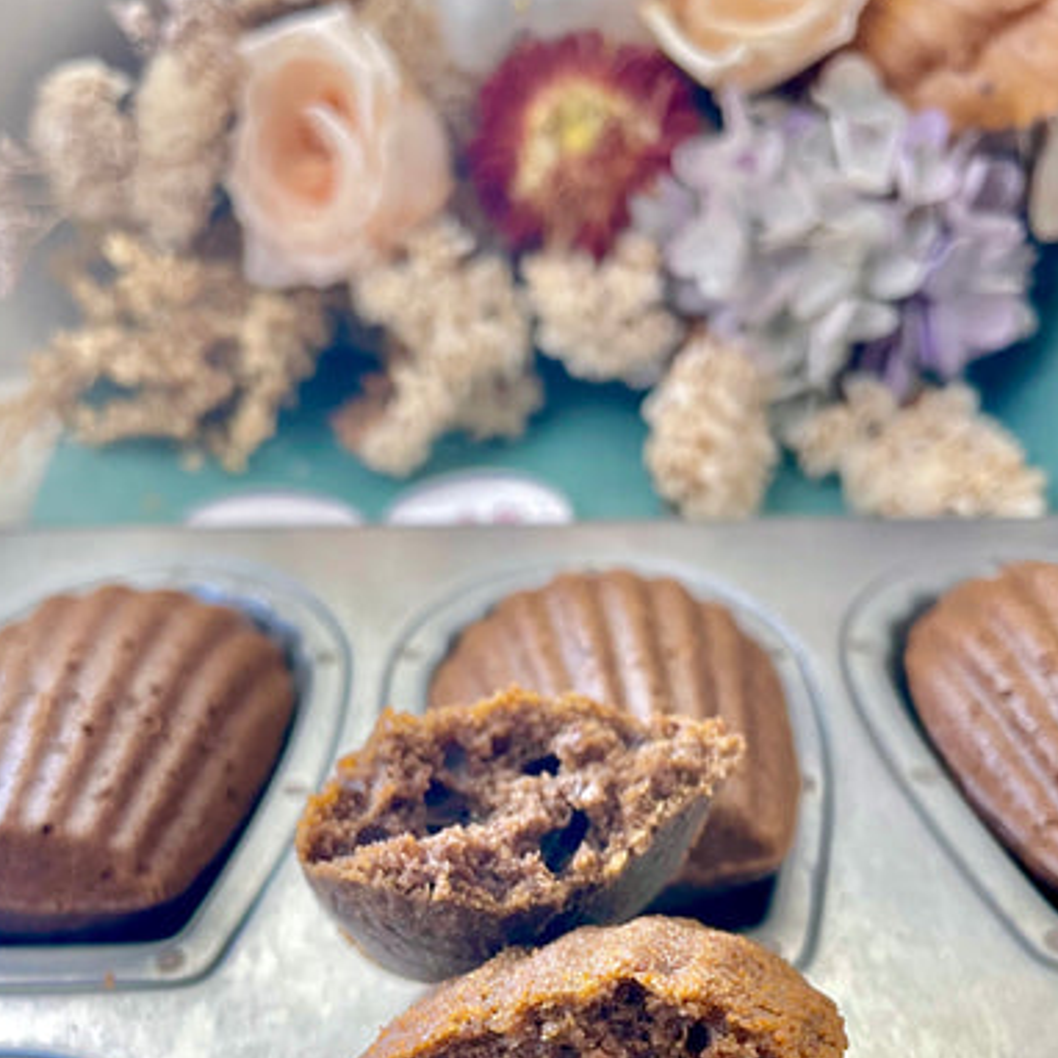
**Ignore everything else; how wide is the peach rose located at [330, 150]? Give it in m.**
roughly 0.046 m

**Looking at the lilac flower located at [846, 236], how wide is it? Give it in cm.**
roughly 8.4 cm

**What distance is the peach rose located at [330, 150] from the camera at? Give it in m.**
roughly 0.374 m

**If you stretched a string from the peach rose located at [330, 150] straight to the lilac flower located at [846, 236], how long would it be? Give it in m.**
roughly 0.111 m

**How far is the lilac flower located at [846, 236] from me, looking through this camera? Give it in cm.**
roughly 37.2 cm

